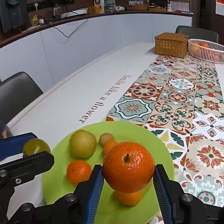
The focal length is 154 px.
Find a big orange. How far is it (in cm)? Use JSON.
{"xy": [129, 170], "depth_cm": 10.2}
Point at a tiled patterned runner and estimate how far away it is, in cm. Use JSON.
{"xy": [178, 103], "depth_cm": 38.3}
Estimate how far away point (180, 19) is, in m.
1.318
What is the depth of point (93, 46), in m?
1.315
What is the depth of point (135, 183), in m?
0.103
